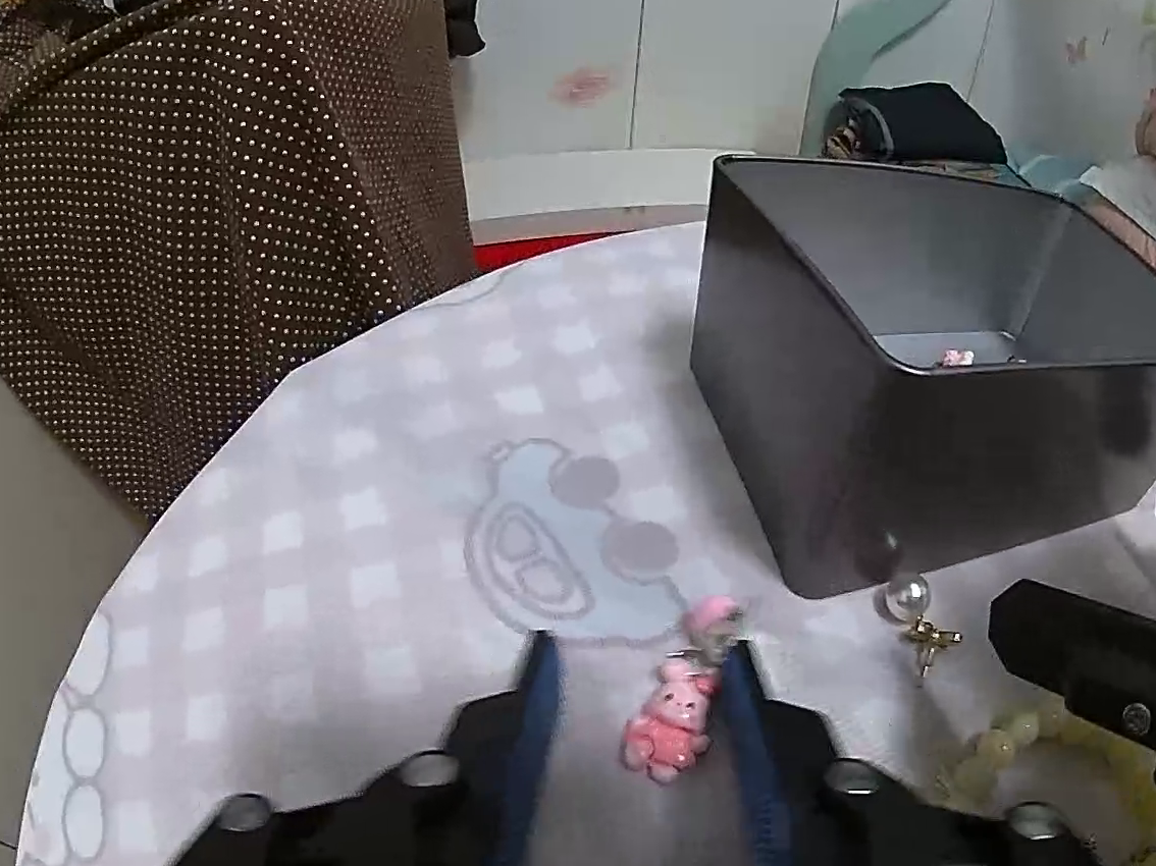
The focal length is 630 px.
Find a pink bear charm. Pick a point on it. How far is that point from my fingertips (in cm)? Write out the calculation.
Where the fingertips would meet: at (640, 665), depth ≈ 13.1 cm
Pink bear charm: at (666, 739), depth ≈ 11.8 cm
Ahead = object depth - fingertip depth = 11.8 - 13.1 = -1.3 cm
Right of the fingertips ≈ 0.5 cm
Down from the fingertips ≈ 1.2 cm
Distance = √(ahead² + right² + down²) = √((-1.3)² + 0.5² + 1.2²) = 1.8 cm
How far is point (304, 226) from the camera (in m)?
0.402
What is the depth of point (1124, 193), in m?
0.902
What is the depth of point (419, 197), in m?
0.618
